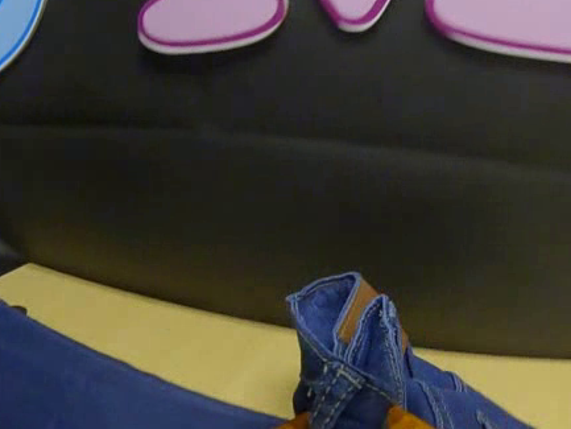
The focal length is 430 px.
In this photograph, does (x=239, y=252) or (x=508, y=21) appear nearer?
(x=508, y=21)

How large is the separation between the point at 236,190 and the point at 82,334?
0.293 meters

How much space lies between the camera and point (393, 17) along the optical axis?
0.852ft

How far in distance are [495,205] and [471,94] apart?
10.2cm

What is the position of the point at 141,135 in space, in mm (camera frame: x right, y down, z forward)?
(-134, -82, 367)

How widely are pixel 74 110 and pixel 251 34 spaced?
20.7 centimetres

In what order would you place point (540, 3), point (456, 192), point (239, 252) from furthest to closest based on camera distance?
point (239, 252), point (456, 192), point (540, 3)

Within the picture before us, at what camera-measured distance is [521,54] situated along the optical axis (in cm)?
24.3

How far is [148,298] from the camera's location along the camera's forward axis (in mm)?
520

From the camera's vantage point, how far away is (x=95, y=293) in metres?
0.538

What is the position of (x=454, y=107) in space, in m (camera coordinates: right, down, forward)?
(0.120, -0.089, 0.277)

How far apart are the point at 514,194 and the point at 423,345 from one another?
0.207m

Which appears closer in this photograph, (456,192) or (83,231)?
(456,192)

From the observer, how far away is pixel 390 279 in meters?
0.370

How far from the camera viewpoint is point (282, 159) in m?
0.339

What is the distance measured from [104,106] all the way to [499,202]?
14.25 inches

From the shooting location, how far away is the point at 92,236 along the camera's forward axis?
46.6 centimetres

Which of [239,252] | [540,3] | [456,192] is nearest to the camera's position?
[540,3]

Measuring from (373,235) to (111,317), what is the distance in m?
0.348

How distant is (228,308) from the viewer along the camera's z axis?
45.7cm

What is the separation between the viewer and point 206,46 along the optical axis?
0.307m

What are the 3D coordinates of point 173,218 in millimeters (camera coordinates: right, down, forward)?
(-112, 4, 409)

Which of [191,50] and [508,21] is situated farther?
[191,50]
